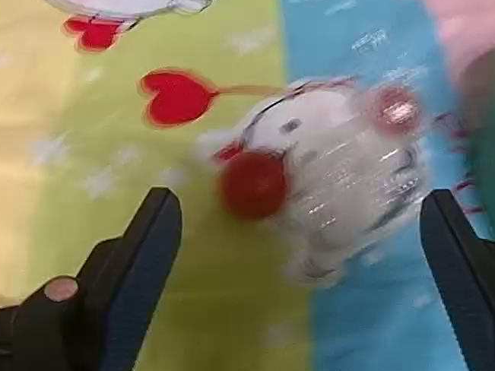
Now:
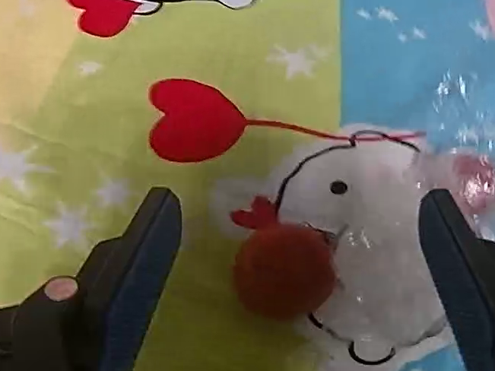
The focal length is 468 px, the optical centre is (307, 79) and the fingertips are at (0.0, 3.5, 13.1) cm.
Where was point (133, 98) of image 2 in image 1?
[130, 89]
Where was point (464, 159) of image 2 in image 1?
[384, 91]
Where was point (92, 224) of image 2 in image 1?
[116, 177]
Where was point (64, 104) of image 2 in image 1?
[80, 102]
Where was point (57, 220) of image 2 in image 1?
[91, 178]
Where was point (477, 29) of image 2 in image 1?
out of view
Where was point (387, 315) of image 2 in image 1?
[343, 212]
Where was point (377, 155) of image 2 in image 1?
[319, 98]
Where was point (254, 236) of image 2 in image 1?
[230, 167]
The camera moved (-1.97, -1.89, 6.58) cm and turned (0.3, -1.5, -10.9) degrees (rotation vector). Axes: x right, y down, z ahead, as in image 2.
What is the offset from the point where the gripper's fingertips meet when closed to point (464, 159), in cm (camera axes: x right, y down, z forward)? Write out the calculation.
Same point in image 1: (384, 91)
Lens distortion: too large to triangulate
Depth ≈ 19.6 cm
Right of the camera ≈ 6.9 cm
Down from the camera ≈ 3.5 cm
Offset = (right, down, depth) - fingertips = (6.9, 3.5, 19.6) - (0.0, 3.5, 13.1) = (6.9, 0.0, 6.5) cm
Between the fingers? no
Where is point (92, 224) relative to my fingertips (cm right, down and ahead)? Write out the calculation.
Same point in image 1: (116, 177)
Lens distortion: too large to triangulate
Depth ≈ 14.0 cm
Right of the camera ≈ -7.2 cm
Down from the camera ≈ 4.9 cm
Offset = (right, down, depth) - fingertips = (-7.2, 4.9, 14.0) - (0.0, 3.5, 13.1) = (-7.2, 1.4, 0.9) cm
Between the fingers? no
